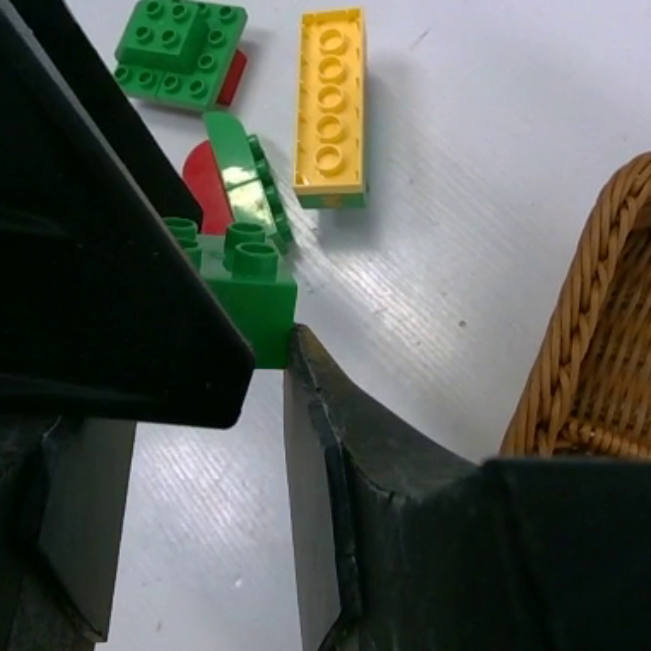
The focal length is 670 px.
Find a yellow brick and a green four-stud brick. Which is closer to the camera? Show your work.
Yellow brick: at (330, 105), depth: about 31.7 cm
Green four-stud brick: at (253, 298), depth: about 13.4 cm
Compare the depths: 13.4 < 31.7
Answer: green four-stud brick
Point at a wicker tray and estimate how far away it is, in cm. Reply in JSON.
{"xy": [650, 296], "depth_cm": 29.3}
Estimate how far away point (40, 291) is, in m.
0.08
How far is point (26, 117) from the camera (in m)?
0.07
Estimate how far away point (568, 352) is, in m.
0.25
